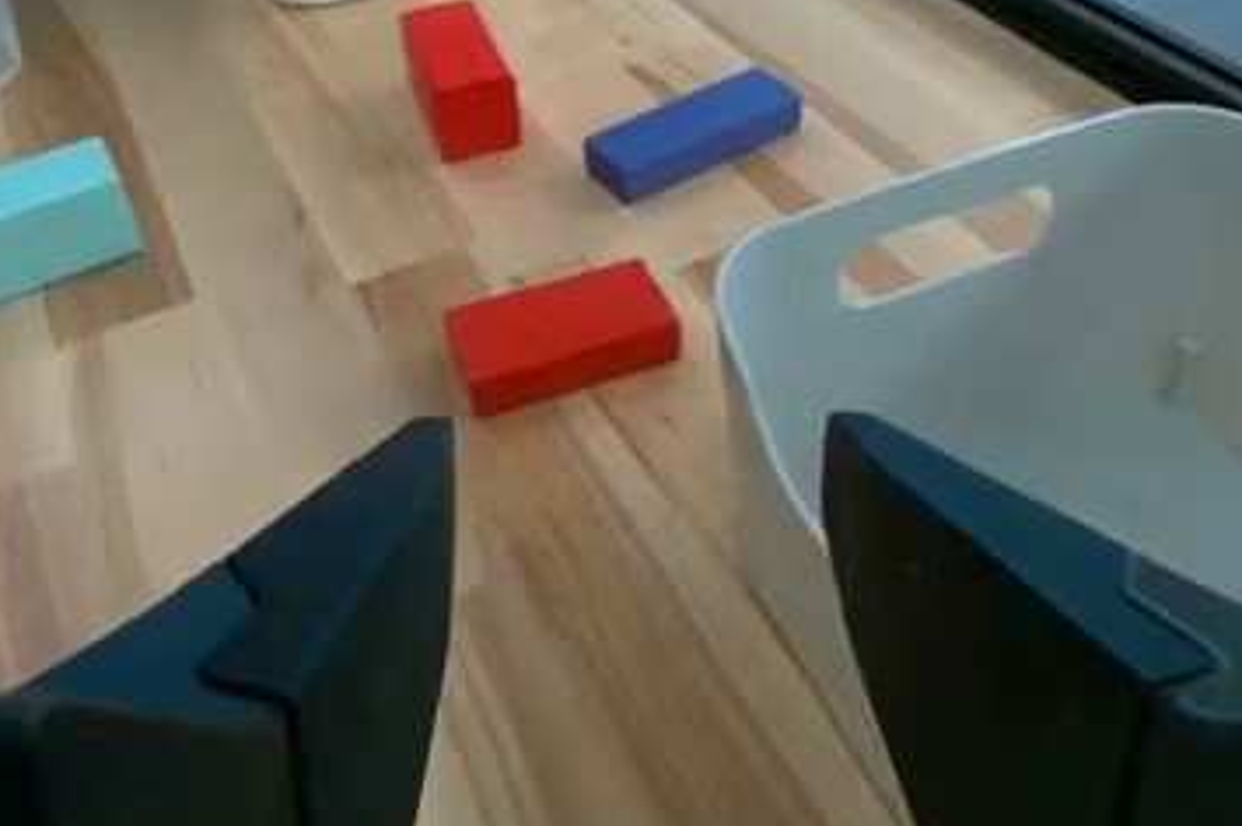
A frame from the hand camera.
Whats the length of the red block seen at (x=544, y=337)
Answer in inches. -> 2.4
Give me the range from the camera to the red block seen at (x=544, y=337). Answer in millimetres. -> 309
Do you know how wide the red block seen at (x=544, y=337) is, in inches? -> 1.2
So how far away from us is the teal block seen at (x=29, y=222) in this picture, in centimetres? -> 34.6
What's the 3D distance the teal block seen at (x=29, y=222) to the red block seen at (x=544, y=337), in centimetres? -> 16.5
